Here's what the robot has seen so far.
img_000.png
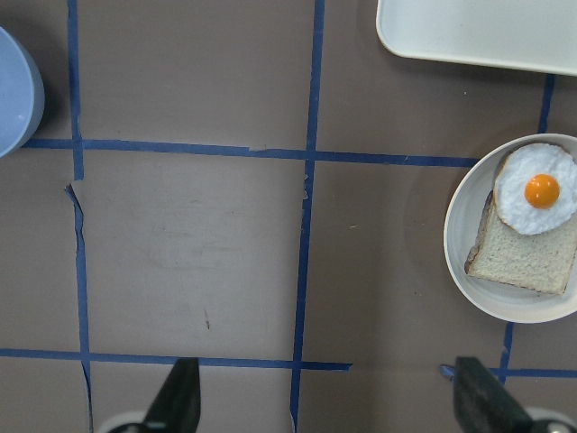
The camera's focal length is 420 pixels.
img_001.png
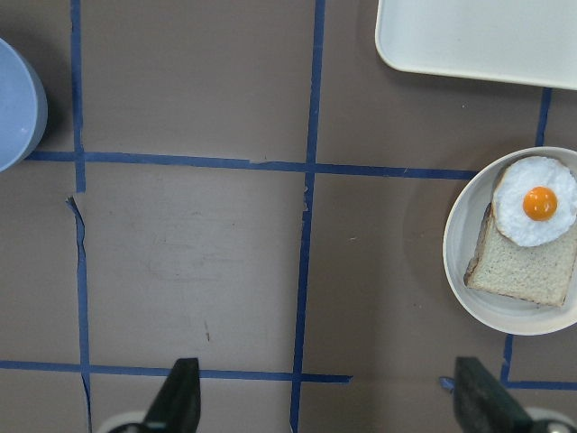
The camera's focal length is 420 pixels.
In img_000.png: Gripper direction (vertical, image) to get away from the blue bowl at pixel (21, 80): down.
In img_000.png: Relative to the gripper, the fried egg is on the right.
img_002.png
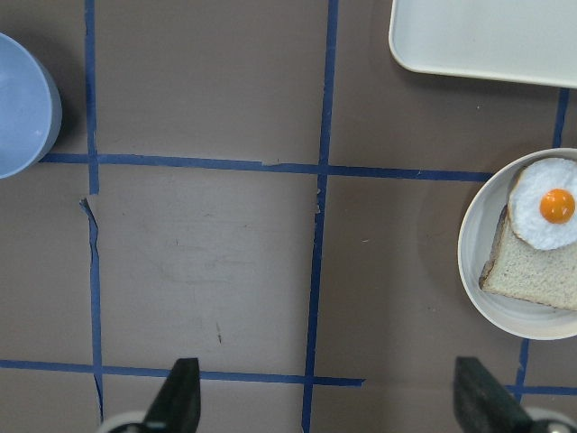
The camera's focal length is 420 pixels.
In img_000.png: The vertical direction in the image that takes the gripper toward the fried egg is up.
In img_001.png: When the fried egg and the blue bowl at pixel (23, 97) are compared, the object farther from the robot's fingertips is the blue bowl.
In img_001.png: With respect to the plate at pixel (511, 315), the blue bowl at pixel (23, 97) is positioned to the left in the frame.
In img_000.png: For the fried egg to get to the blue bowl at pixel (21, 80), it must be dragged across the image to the left.
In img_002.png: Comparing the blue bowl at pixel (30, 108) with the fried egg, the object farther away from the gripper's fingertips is the blue bowl.
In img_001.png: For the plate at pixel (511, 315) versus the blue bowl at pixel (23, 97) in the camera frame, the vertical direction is down.
